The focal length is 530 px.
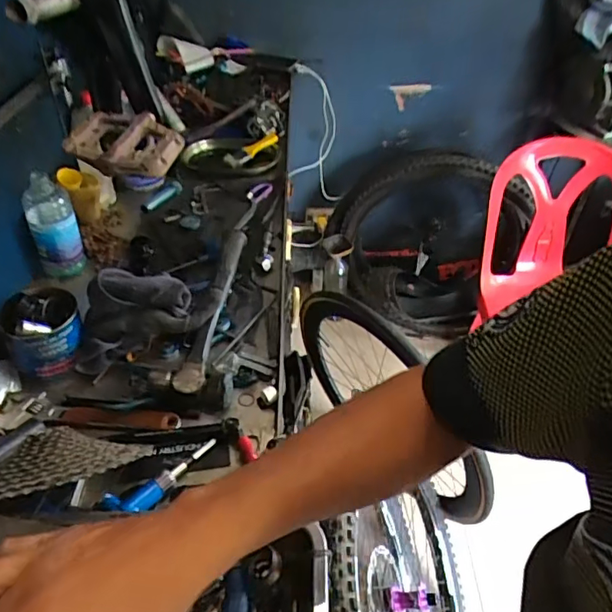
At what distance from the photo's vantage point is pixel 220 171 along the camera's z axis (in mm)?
1186

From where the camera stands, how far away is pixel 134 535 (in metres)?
0.31

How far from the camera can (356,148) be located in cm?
189.8

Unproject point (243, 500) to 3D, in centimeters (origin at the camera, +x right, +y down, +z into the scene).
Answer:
(-3.9, 12.0, 33.0)

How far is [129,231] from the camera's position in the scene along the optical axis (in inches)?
39.78

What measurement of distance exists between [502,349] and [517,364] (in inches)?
0.66

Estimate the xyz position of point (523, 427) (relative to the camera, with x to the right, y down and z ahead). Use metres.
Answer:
(0.132, 0.073, 0.323)

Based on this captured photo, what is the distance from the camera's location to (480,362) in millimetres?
356

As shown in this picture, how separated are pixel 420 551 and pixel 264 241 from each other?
822 millimetres

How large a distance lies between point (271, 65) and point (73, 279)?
115.0cm

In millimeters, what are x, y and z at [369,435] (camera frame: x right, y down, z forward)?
(45, 92, 380)

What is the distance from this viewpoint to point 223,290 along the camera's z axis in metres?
0.82

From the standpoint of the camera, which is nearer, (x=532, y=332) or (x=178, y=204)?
(x=532, y=332)

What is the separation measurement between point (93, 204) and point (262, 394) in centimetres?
55.5

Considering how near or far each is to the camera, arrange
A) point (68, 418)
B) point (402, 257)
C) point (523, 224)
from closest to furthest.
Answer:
point (68, 418) → point (523, 224) → point (402, 257)

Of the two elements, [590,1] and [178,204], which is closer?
[178,204]

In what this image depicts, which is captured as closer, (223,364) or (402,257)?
(223,364)

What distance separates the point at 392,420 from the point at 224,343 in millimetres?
455

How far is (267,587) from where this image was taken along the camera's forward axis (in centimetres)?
48.0

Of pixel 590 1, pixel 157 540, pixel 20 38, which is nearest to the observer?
pixel 157 540

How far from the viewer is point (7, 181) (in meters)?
0.82

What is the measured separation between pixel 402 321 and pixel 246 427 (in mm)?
1362

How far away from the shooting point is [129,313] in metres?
0.74
